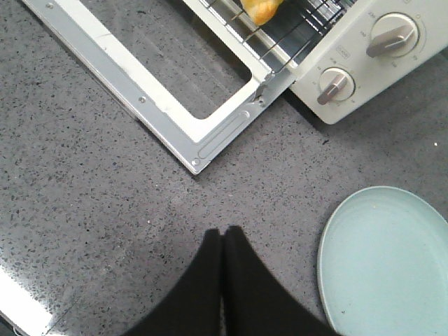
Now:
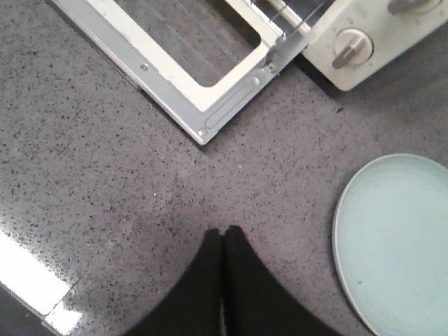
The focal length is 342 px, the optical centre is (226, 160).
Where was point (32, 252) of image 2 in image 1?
[28, 277]
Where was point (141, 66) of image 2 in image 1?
[139, 98]
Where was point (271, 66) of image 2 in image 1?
[261, 100]
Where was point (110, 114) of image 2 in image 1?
[108, 143]
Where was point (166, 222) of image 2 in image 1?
[158, 250]
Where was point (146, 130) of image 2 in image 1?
[142, 159]
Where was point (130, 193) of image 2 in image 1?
[125, 220]
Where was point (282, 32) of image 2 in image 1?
[271, 70]
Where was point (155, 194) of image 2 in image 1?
[149, 221]
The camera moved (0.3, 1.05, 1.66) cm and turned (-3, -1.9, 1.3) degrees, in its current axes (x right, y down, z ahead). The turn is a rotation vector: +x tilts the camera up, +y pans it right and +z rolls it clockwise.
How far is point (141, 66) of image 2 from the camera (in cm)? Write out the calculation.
Same point in image 1: (139, 98)
Lens distortion: small
Without the rotation = (139, 98) rotated by (3, 1.9, -1.3) degrees = (149, 82)
Parallax in y = 82 - 66 = 16 px
Pixels from centre = 82 - 160 = -78 px
Depth = (focal length * move down - pixels from centre * move ahead) / parallax = (342 * 1.05 - (-78) * 1.66) / 16 = (359.1 - (-129.48)) / 16 = 488.58 / 16 = 30.5 cm
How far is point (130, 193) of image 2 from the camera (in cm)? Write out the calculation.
Same point in image 1: (125, 220)
Lens distortion: small
Without the rotation = (125, 220) rotated by (3, 1.9, -1.3) degrees = (139, 203)
Parallax in y = 203 - 193 = 10 px
Pixels from centre = 203 - 160 = 43 px
Depth = (focal length * move down - pixels from centre * move ahead) / parallax = (342 * 1.05 - 43 * 1.66) / 10 = (359.1 - 71.38) / 10 = 287.72 / 10 = 28.8 cm
